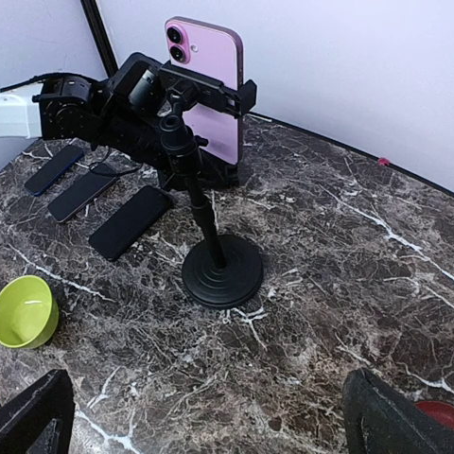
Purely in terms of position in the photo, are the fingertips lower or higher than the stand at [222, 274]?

Lower.

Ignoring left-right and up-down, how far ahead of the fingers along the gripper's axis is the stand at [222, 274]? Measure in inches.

11.7 in.

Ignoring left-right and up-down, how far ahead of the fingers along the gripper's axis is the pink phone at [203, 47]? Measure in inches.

7.7 in.

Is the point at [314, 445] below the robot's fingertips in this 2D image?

Yes.

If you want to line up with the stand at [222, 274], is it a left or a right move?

Right.

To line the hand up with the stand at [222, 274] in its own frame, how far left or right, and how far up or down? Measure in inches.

0.8 in right, then 6.0 in down.

